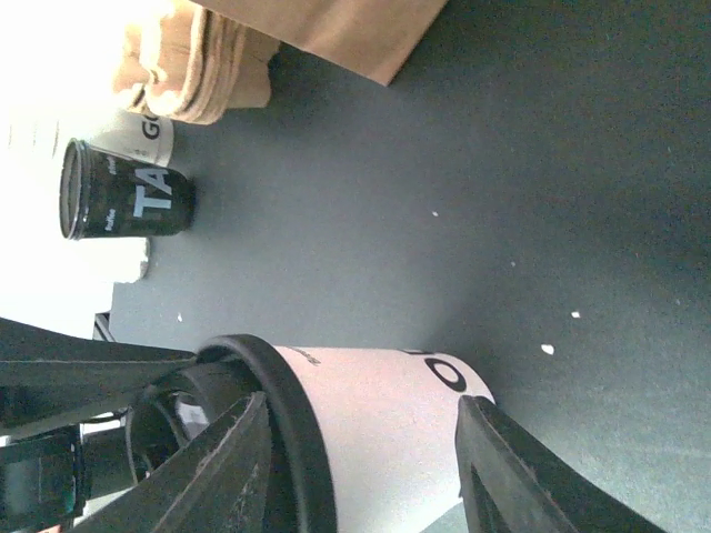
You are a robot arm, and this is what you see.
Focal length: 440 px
Which one is closer up, the black cup seen at (122,202) or the spot at (140,127)? Reply in plain English.
Of the black cup seen at (122,202) and the spot at (140,127), the camera is closer to the black cup seen at (122,202).

Which one is closer up, the spot at (323,376) or the spot at (357,351)? Reply in plain English.
Of the spot at (323,376) and the spot at (357,351), the camera is closer to the spot at (323,376).

Which one is closer up, the spot at (556,287) or the spot at (74,479)? Reply in plain English.
Of the spot at (556,287) and the spot at (74,479), the camera is closer to the spot at (556,287).

What's the camera depth reading for the spot at (77,443) in centimeters? A rough figure will do. Reply in plain English.
The camera is separated from the spot at (77,443) by 41 centimeters.

distance camera the spot at (80,79)
Give it in centimeters. A rough figure will do. Reply in plain English.
From where the picture was taken, the spot at (80,79) is about 42 centimeters away.

